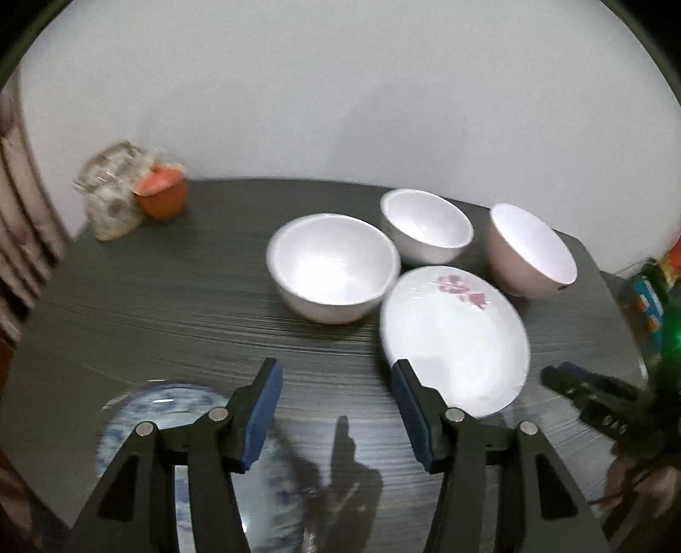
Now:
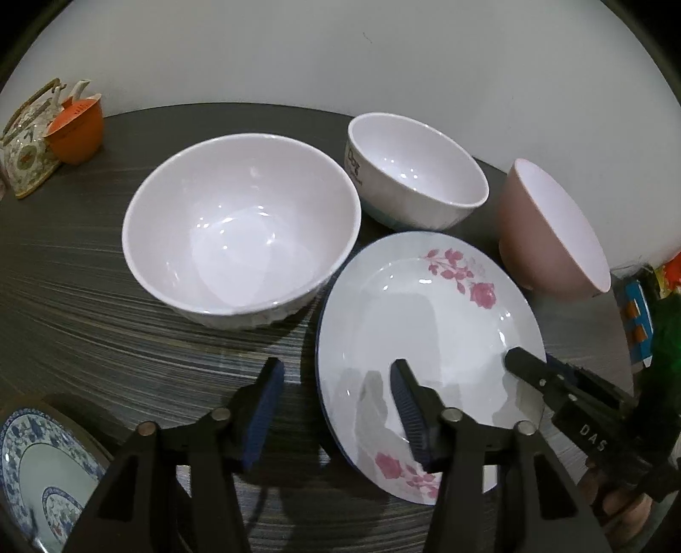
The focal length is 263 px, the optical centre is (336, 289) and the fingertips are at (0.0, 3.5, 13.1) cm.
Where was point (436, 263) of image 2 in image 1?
[444, 285]
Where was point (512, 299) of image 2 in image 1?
[498, 302]
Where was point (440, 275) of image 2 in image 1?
[447, 292]
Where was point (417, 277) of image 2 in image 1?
[433, 294]
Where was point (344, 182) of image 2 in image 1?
[386, 242]
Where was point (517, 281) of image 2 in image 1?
[505, 291]
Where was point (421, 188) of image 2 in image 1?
[430, 240]
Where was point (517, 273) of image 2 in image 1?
[504, 285]
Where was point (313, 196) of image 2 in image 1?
[367, 251]
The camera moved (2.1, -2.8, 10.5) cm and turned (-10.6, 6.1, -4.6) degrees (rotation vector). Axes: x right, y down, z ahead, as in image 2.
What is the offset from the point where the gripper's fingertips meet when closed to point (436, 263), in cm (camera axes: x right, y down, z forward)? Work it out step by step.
Same point in image 1: (444, 285)
Lens distortion: too large to triangulate
Depth by eye ≈ 17.1 cm
Right of the camera ≈ 6.9 cm
Down from the camera ≈ -1.7 cm
Offset = (right, down, depth) - fingertips = (6.9, -1.7, 17.1) - (0.0, 3.5, 13.1) = (6.9, -5.2, 4.0) cm
Between the fingers? no
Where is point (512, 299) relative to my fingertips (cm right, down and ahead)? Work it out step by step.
Same point in image 1: (498, 302)
Lens distortion: large, but it has little effect on this depth
With the camera's turn undone = (498, 302) rotated by (10.6, -6.1, 4.6) degrees = (463, 265)
Shift in x = 463 - 512 = -49 px
Pixels from centre = 463 - 336 = 127 px
Depth = (focal length * move right - pixels from centre * move ahead) / shift = (263 * 2.1 - 127 * 10.5) / (-49) = (552.3 - 1333.5) / (-49) = -781.2 / (-49) = 15.9 cm
Right of the camera ≈ 12.8 cm
Down from the camera ≈ 0.7 cm
Offset = (right, down, depth) - fingertips = (12.8, 0.7, 15.9) - (0.0, 3.5, 13.1) = (12.8, -2.8, 2.8) cm
Between the fingers? no
